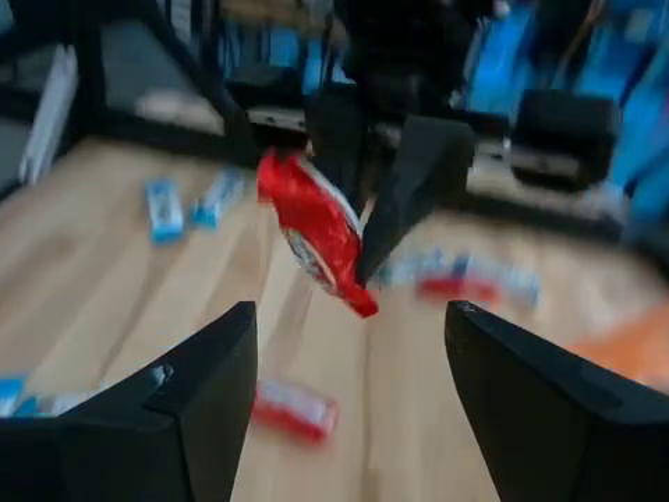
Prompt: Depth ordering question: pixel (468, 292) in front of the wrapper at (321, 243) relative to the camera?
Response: no

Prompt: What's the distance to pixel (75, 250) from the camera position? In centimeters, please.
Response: 40.4

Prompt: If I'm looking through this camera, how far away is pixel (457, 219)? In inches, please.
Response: 22.8

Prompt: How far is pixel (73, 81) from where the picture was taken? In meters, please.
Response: 0.504

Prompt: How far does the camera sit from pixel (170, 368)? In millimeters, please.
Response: 70

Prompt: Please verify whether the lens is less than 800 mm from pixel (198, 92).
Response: yes

